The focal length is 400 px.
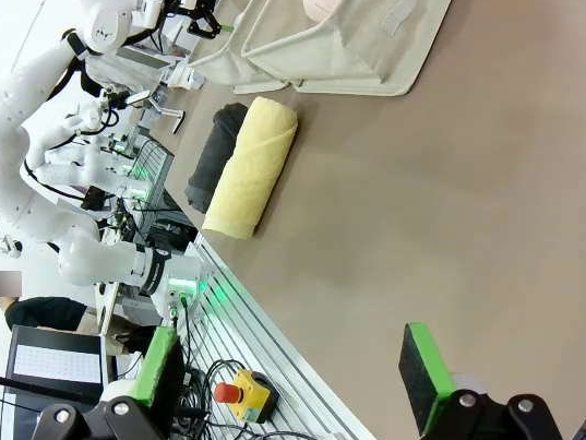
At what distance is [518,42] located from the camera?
315mm

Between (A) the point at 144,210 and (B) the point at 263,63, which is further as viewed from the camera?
(A) the point at 144,210

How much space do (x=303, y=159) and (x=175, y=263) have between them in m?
0.632

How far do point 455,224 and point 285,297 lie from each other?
24.8 centimetres

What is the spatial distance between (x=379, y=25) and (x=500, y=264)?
27.0 cm

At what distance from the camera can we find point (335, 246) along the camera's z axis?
45.2cm

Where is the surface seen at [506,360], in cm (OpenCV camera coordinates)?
(16.0, 10.4, 25.2)

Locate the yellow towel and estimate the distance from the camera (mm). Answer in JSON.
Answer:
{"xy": [251, 166], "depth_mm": 569}

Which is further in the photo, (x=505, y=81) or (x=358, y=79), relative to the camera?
(x=358, y=79)

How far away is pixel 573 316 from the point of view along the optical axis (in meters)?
0.222

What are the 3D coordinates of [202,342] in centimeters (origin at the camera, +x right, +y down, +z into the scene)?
(-23.4, 31.4, 96.9)

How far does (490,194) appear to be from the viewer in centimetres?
30.9

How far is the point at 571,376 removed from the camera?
208mm

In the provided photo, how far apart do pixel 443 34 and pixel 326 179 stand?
0.234 m

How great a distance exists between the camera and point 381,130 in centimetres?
44.6

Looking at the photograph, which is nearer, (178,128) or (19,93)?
(19,93)

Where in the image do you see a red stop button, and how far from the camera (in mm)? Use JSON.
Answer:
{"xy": [236, 392], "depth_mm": 652}

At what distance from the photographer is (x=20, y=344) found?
3.480 ft

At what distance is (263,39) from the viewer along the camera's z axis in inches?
23.38
